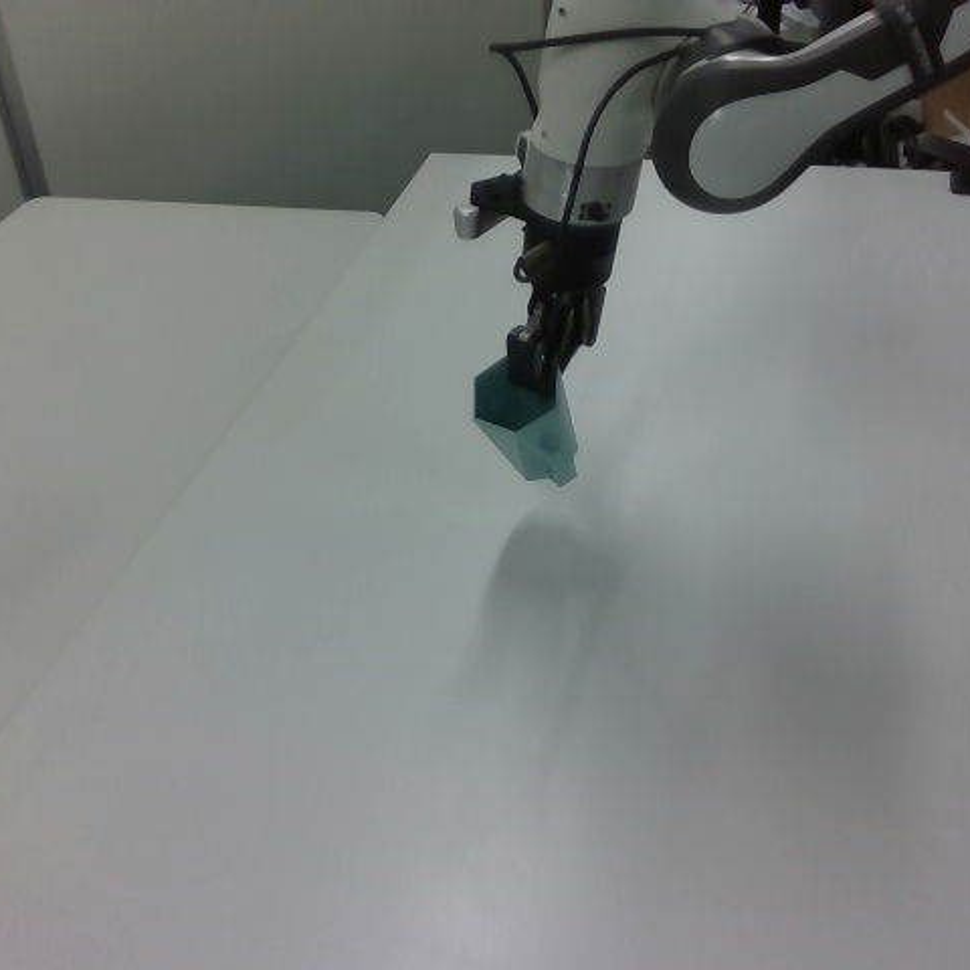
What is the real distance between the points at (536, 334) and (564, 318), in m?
0.04
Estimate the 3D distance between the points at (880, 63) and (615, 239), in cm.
24.4
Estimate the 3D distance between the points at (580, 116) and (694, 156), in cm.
11.2
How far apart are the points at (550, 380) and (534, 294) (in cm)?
10.0
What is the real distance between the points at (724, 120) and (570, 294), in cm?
24.0
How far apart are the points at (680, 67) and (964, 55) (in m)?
0.18
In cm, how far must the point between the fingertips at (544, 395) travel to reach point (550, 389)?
1.7
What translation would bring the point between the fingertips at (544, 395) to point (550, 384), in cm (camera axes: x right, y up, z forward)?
0.3, 0.7, -1.9
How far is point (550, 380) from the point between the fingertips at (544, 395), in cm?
2.4
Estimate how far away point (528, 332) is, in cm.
99.1
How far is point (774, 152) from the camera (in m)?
0.80
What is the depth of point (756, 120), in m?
0.79
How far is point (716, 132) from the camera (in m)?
0.80
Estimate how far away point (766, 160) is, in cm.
80.2
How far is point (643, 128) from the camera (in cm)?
90.9
